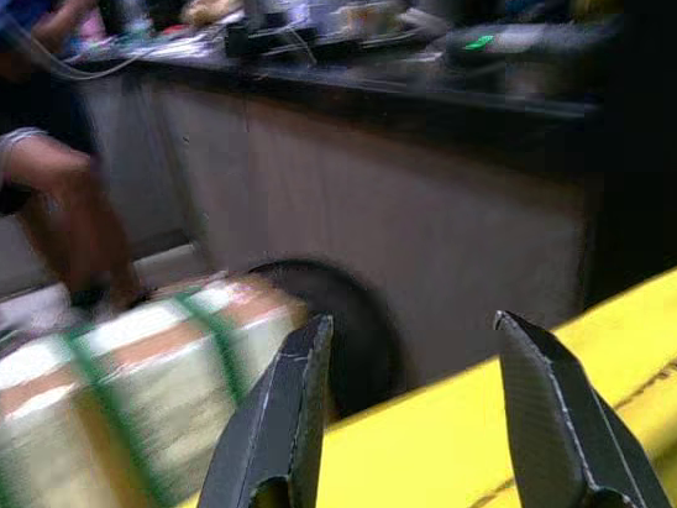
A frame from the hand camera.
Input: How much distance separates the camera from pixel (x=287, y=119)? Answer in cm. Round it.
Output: 91 centimeters
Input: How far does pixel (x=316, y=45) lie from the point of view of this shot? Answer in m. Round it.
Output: 0.97 meters
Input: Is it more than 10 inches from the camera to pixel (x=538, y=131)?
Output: yes
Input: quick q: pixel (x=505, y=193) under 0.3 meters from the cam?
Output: no
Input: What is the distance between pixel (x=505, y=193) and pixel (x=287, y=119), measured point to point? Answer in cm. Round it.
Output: 51 centimeters
